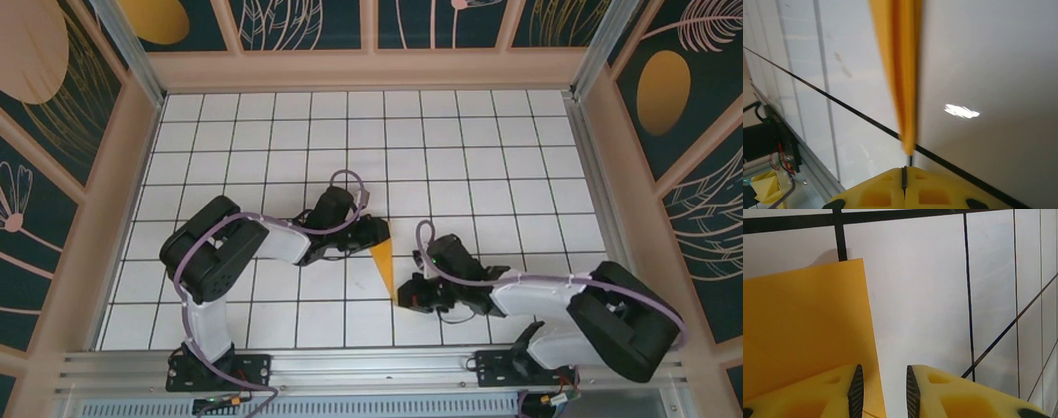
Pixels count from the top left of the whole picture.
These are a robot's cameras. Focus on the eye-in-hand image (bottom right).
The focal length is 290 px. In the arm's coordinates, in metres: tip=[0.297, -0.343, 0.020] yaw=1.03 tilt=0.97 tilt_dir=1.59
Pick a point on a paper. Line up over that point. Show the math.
Paper: pixel (757, 329)
Where the gripper would land: (860, 370)
Offset right in the picture ≈ -0.037 m
Offset up in the picture ≈ 0.020 m
Picture right, in the arm's axes = (cos(yaw), sin(yaw)) = (cos(1.03), sin(1.03)) = (0.515, 0.857)
Picture up, in the arm's axes = (-sin(yaw), cos(yaw)) = (-0.857, 0.515)
Move = offset right · picture right + offset up · picture up = -0.037 · (0.515, 0.857) + 0.020 · (-0.857, 0.515) = (-0.036, -0.021) m
Target = tip + move = (0.297, -0.343) + (-0.036, -0.021) = (0.261, -0.364) m
Distance to move = √((-0.036)² + (-0.021)²) = 0.042 m
Lined up before the move (within 0.02 m)? 0.042 ≥ 0.02, so no
